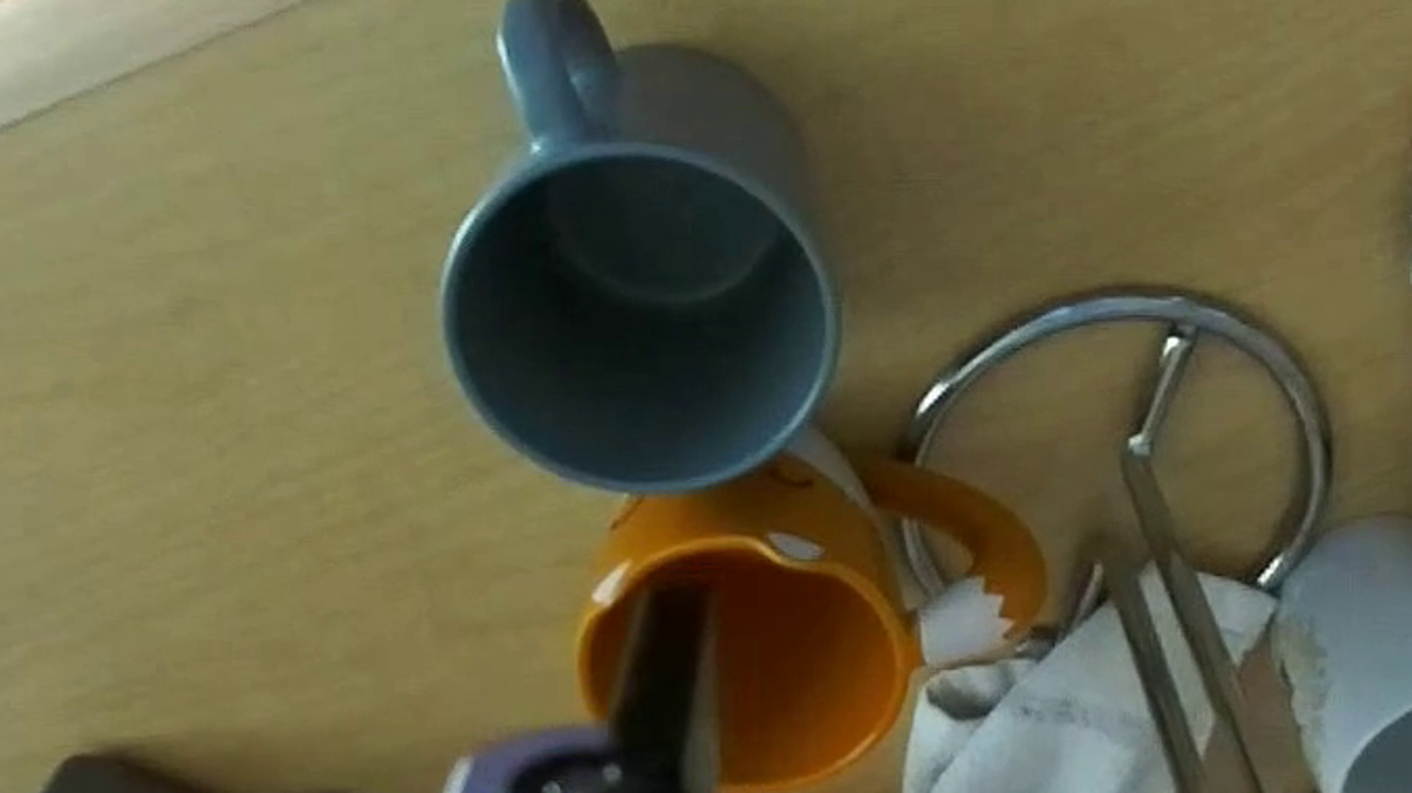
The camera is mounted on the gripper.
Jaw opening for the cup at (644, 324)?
I'd say 91 millimetres.
